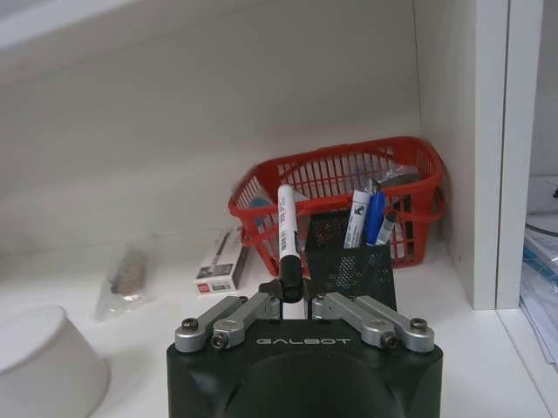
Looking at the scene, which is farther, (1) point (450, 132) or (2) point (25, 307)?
(2) point (25, 307)

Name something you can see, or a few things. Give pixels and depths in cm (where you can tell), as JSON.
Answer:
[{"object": "pen", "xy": [288, 237]}, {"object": "black cup", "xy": [349, 261], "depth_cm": 29.3}]

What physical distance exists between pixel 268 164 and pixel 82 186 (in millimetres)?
374

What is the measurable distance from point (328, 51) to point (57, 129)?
18.85 inches

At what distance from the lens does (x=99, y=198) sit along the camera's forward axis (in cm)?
64.8

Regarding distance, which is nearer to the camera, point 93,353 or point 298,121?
point 93,353

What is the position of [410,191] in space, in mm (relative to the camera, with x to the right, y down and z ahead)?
(135, -20, 342)

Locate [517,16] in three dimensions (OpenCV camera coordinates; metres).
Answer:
(0.155, -0.125, 0.217)

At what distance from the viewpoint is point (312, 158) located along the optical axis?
523 mm

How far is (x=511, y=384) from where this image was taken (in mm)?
261

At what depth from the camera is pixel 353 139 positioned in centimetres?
51.0

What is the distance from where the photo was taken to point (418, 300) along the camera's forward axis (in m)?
0.360

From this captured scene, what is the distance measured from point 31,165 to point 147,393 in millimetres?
525

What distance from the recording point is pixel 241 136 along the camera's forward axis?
1.768ft

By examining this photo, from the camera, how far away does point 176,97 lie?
529 mm

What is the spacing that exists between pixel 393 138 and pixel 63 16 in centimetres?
40.4

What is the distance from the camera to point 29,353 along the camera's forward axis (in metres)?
0.289

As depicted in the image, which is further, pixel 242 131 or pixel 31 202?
pixel 31 202
